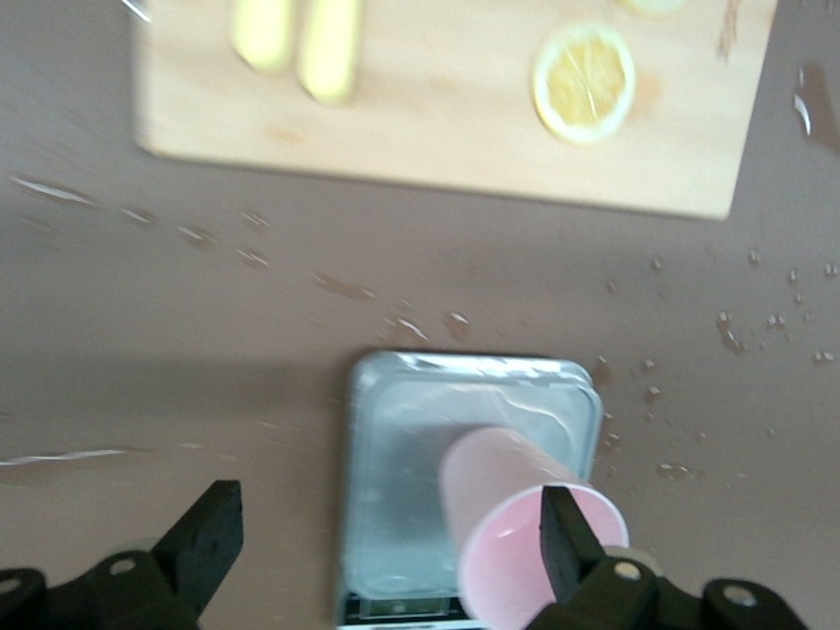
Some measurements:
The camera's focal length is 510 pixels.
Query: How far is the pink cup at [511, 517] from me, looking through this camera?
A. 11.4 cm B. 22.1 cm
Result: B
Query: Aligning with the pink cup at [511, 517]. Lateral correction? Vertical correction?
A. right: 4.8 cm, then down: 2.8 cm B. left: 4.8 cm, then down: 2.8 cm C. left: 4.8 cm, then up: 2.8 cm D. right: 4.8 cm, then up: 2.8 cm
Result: A
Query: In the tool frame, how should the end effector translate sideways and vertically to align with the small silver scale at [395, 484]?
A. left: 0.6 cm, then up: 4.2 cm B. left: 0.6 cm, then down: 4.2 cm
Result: B
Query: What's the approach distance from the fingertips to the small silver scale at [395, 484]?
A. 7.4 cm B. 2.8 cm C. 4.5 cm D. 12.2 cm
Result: D
